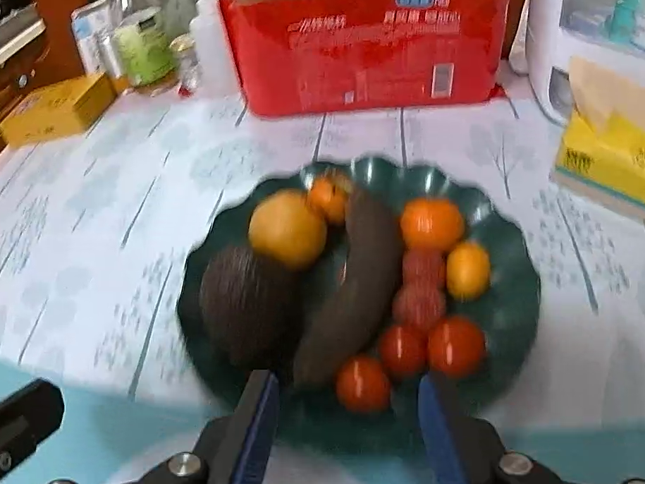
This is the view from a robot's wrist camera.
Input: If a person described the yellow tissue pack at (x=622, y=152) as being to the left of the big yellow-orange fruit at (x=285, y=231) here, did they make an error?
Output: yes
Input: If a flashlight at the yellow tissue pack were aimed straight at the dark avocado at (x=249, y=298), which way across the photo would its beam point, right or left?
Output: left
